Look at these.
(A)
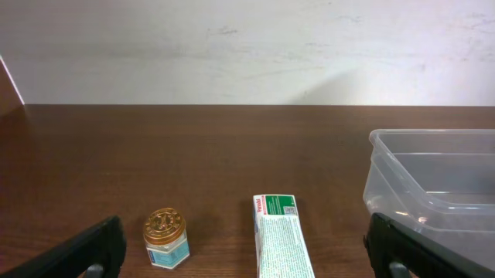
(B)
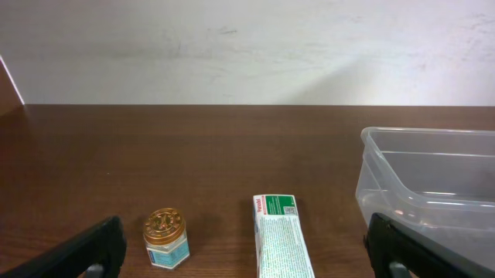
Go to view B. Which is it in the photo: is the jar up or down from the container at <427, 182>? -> down
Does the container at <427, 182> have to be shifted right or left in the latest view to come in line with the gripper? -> left
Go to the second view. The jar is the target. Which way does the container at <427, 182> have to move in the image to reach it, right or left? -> left
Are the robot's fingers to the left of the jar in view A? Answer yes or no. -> No
